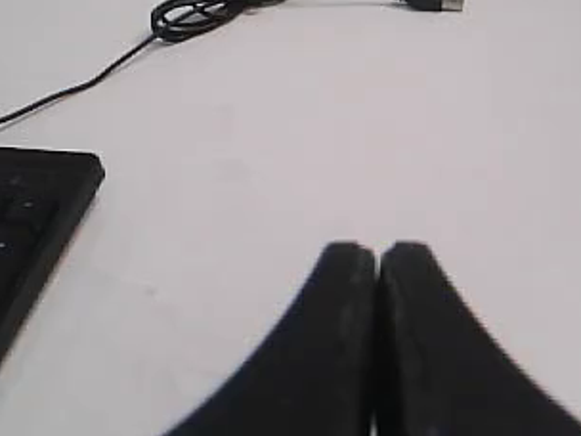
**Estimate the distance from the camera to the point at (71,414). No need to be exact.**
From the viewpoint of this photo, the point at (71,414) is 13 inches away.

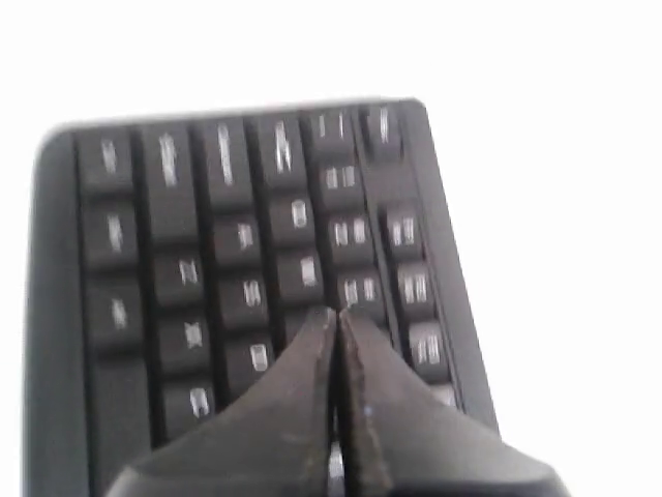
**Estimate the distance from the camera to the point at (622,27). No need to be exact.**
From the viewpoint of this photo, the point at (622,27) is 9 inches away.

